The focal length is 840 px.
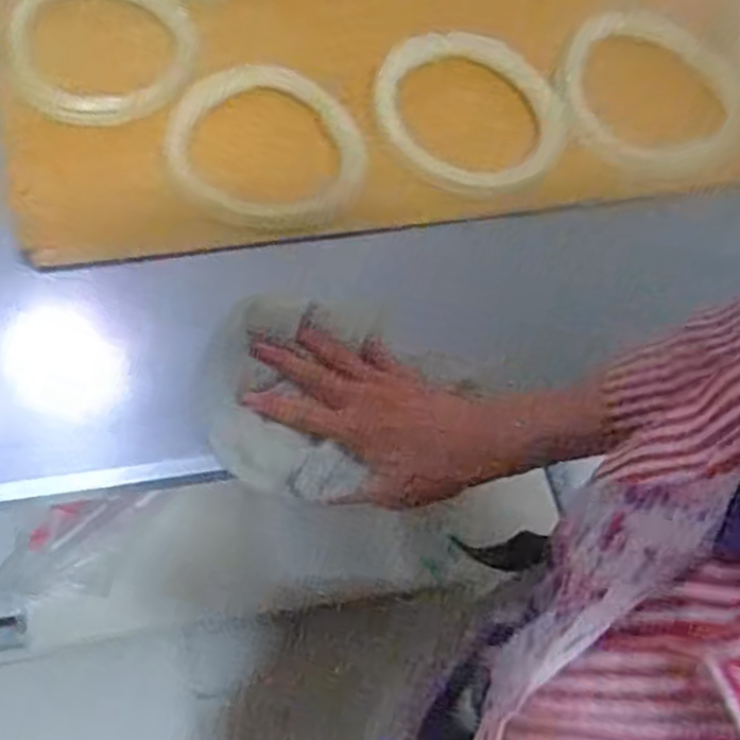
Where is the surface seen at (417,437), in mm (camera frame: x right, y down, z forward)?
(24, 46, 574)

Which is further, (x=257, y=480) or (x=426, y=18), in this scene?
(x=426, y=18)

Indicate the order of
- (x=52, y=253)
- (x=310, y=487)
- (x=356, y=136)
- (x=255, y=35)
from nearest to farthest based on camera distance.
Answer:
(x=310, y=487) → (x=52, y=253) → (x=356, y=136) → (x=255, y=35)

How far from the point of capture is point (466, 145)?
0.76 m

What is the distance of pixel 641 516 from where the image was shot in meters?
0.33

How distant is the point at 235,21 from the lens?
815 millimetres

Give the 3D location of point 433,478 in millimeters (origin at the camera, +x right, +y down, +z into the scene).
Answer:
(34, 72, 568)

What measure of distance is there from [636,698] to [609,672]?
11 millimetres

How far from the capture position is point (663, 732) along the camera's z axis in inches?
11.42

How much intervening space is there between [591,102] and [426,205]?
26.3cm

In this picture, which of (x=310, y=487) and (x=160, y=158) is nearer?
(x=310, y=487)

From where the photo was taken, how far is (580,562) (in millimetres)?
350

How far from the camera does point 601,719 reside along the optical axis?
30.5 cm

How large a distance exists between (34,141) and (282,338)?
0.864 ft

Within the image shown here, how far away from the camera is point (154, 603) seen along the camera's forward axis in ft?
3.92

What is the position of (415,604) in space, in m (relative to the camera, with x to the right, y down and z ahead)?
(0.054, 0.348, 1.274)

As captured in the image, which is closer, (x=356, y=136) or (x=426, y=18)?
(x=356, y=136)

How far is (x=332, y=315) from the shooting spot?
0.64 metres

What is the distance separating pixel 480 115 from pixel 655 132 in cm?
21.6

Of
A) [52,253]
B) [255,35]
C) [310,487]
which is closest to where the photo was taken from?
[310,487]

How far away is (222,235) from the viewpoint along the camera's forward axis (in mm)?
665

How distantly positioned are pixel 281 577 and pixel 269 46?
736mm

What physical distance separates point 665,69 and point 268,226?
44.6 centimetres
